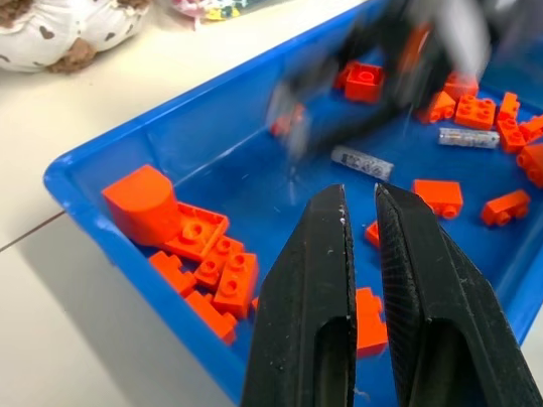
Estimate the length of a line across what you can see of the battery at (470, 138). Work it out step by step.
Actual span ≈ 4.5 cm
Edges: (439, 136), (499, 140)
Apparent span = √((499 − 439)² + (140 − 136)²) = 60 px
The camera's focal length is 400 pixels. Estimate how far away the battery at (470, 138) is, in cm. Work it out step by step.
Distance = focal length × actual span / apparent span = 400 × 4.5 / 60 = 30.0 cm
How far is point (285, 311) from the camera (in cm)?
6.1
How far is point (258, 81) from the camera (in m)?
0.29
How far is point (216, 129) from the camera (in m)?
0.28
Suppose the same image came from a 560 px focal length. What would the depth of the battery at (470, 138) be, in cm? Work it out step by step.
Distance = focal length × actual span / apparent span = 560 × 4.5 / 60 = 42.0 cm
